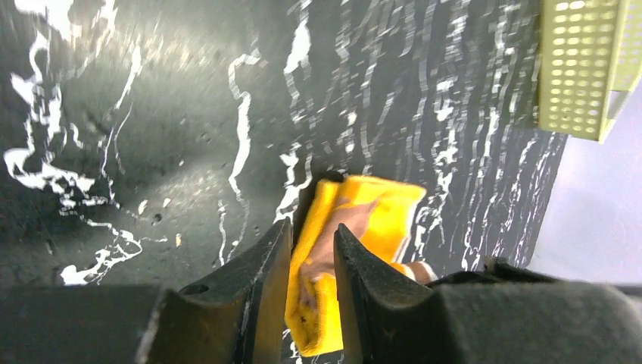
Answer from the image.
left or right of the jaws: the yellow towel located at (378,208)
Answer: right
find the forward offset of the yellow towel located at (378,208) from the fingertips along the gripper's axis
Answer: 0.075 m
